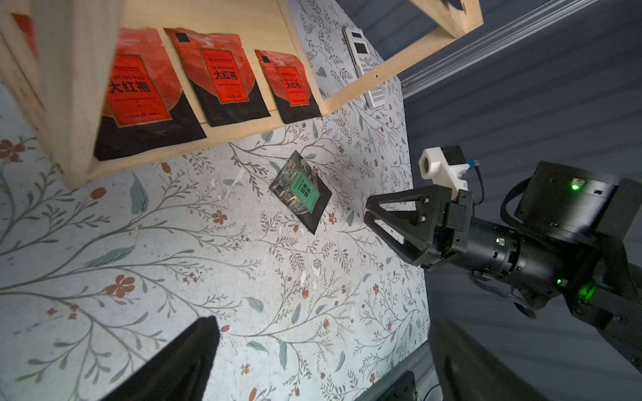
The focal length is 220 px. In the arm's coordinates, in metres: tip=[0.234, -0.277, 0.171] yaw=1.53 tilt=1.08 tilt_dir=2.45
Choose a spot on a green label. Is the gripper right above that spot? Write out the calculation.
Green label: at (302, 187)
Going straight down, the gripper lands at: (184, 302)
Offset right in the picture: about 0.124 m
Offset up in the picture: about 0.131 m
Picture right, in the arm's axes = (cos(yaw), sin(yaw)) = (cos(1.53), sin(1.53)) = (0.041, 0.999)
Picture up, in the arm's axes = (-sin(yaw), cos(yaw)) = (-0.999, 0.041)
Move = offset right * picture right + offset up * picture up = 0.124 * (0.041, 0.999) + 0.131 * (-0.999, 0.041) = (-0.126, 0.129) m
New position = tip + move = (0.234, -0.277) + (-0.126, 0.129) = (0.108, -0.148) m
Distance to move = sqrt((-0.126)^2 + 0.129^2) = 0.180 m
Lined up (within 0.02 m)? 0.180 >= 0.02, so no
